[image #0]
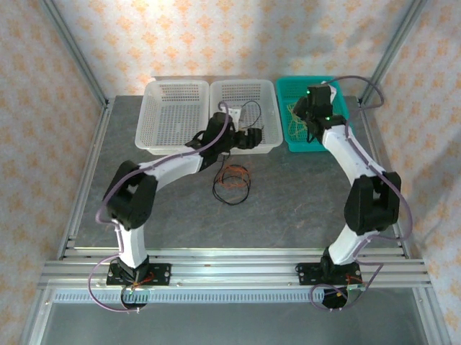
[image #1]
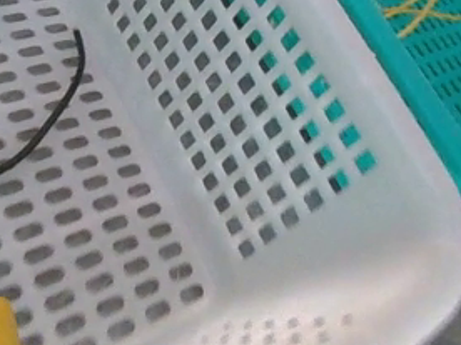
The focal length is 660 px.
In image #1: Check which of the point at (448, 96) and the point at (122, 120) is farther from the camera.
the point at (448, 96)
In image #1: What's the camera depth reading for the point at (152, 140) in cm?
28.9cm
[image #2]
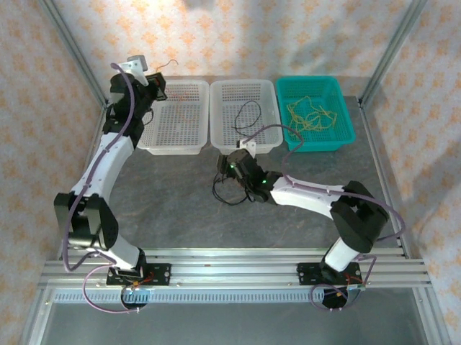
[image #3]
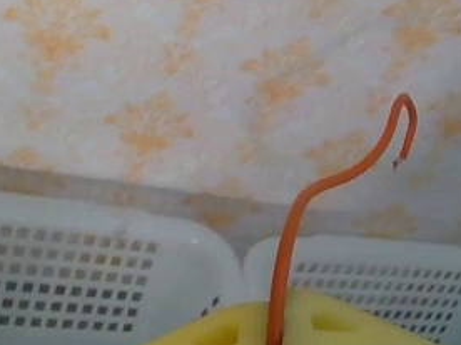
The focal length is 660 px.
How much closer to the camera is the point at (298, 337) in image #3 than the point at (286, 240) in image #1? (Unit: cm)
17.4cm
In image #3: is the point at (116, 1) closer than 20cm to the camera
no
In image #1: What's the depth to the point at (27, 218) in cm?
25.6cm
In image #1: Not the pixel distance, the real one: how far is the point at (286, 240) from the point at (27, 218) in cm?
9.8cm
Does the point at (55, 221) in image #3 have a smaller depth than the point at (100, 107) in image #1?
no
